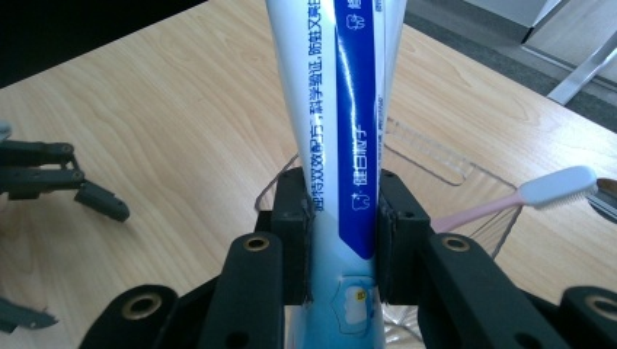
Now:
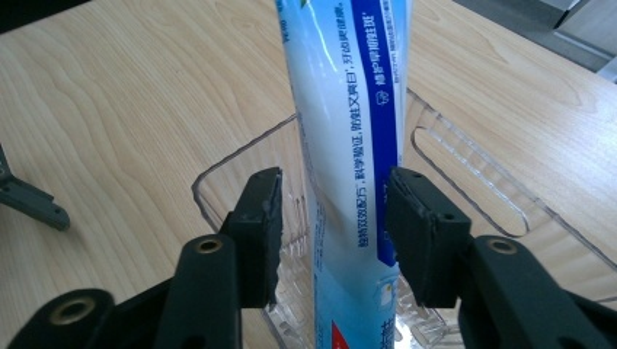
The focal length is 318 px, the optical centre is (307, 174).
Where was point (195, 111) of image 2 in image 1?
[218, 133]
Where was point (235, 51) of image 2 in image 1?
[246, 81]
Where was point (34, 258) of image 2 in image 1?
[99, 256]
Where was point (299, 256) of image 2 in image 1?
hidden
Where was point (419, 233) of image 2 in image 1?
on the gripper
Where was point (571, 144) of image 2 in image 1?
[520, 150]
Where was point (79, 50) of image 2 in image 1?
[111, 83]
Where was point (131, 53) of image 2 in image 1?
[157, 85]
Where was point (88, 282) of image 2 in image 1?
[146, 273]
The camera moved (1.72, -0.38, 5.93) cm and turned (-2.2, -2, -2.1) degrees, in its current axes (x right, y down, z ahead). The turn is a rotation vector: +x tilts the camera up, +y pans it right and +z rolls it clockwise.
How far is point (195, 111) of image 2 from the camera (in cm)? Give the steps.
Same point in image 1: (218, 133)
Lens distortion: small
Without the rotation = (218, 133) rotated by (2.2, 2, 2.1) degrees = (231, 118)
Disparity in x = 231 - 195 = 36 px
Pixels from centre = 231 - 307 = -76 px
Depth = (focal length × move right - pixels from centre × move ahead) / disparity = (318 × 1.72 - (-76) × 5.93) / 36 = (546.96 - (-450.68)) / 36 = 997.64 / 36 = 27.7 cm
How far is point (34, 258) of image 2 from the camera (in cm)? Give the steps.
Same point in image 1: (99, 256)
Lens distortion: small
Without the rotation = (99, 256) rotated by (2.2, 2, 2.1) degrees = (114, 234)
Disparity in x = 114 - 34 = 80 px
Pixels from centre = 114 - 307 = -193 px
Depth = (focal length × move right - pixels from centre × move ahead) / disparity = (318 × 1.72 - (-193) × 5.93) / 80 = (546.96 - (-1144.49)) / 80 = 1691.45 / 80 = 21.1 cm
